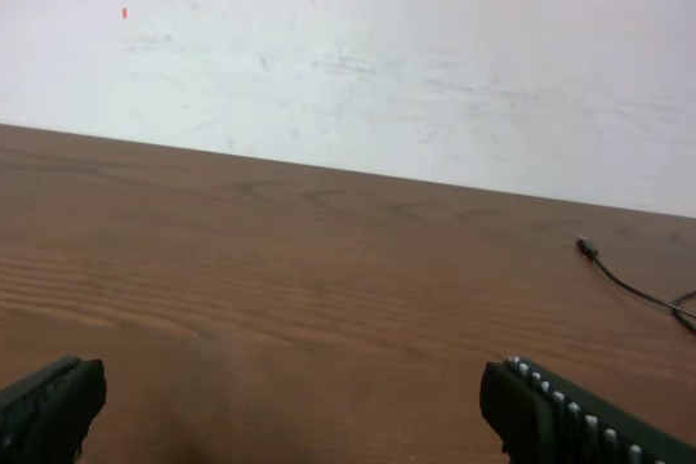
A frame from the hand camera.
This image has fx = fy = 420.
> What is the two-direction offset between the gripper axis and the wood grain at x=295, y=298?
1 millimeter to the left / 138 millimeters down.
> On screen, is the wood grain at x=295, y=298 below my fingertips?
No.
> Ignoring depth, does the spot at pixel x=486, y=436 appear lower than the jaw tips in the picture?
Yes.
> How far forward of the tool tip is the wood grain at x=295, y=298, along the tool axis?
Approx. 229 millimeters.
